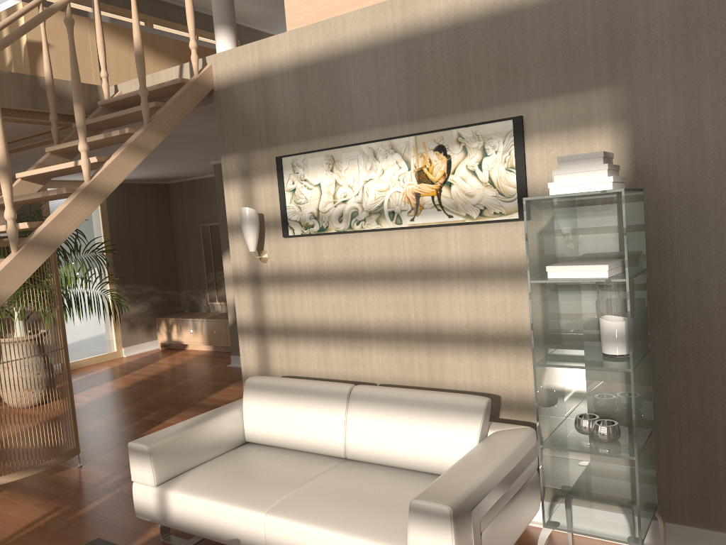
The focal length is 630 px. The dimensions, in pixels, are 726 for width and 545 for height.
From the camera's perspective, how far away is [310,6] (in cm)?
379

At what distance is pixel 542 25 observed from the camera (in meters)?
2.87

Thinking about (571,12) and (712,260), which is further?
(571,12)

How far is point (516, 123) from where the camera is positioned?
2.96m

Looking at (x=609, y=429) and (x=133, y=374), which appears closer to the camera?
(x=609, y=429)

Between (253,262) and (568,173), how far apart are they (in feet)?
7.40

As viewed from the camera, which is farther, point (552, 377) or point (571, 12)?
point (571, 12)

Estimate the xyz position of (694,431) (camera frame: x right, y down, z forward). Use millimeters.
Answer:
(1425, 684, 2703)

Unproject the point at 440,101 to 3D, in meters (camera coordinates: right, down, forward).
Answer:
(0.39, -0.86, 3.18)

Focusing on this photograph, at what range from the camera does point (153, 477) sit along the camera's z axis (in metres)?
3.02

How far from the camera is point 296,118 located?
370 cm

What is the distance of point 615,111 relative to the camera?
108 inches

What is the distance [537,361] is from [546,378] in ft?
0.41

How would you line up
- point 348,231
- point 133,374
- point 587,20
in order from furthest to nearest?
1. point 133,374
2. point 348,231
3. point 587,20

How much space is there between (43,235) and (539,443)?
2487 millimetres

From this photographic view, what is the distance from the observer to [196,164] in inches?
293

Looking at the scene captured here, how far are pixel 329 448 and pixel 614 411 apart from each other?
1374 millimetres

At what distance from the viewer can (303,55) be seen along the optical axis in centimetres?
362

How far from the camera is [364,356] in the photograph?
11.9 feet

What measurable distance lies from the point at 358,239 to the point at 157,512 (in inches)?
68.1

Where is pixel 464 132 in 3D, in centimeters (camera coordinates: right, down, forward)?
(50, -69, 312)

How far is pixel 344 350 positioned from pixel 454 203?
1.11m

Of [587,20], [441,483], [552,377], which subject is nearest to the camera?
[441,483]
